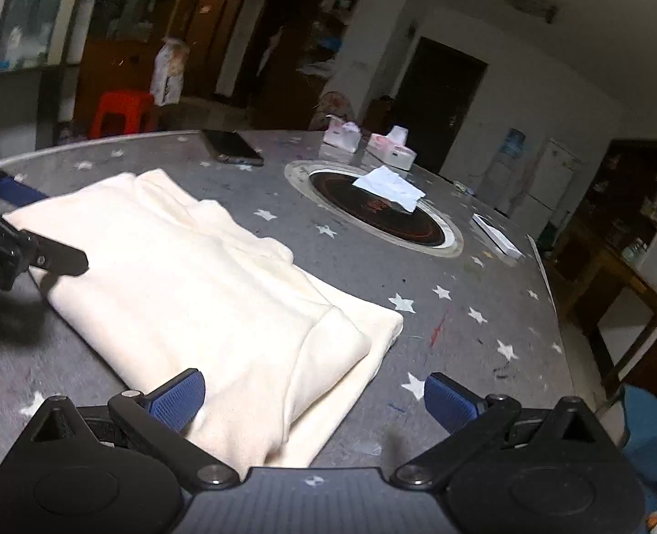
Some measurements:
The distance of the surface at (466, 287) from the cream garment at (205, 287) is about 31.7cm.
Measured from the camera, the grey star-patterned table at (451, 296) is 35.5cm away.
Between the surface at (491, 231) and the cream garment at (205, 287), the one closer to the camera is the cream garment at (205, 287).
The camera depth at the surface at (522, 141) is 400.2cm.
The surface at (585, 204) sits deeper in the scene than the surface at (466, 287), by 330.3cm.
The surface at (342, 101) sits 402.8cm from the camera.
The grey star-patterned table at (451, 296) lies at a distance from the surface at (215, 422) of about 29.6cm.
From the viewpoint of this photo, the surface at (503, 63) is 372.4cm away.
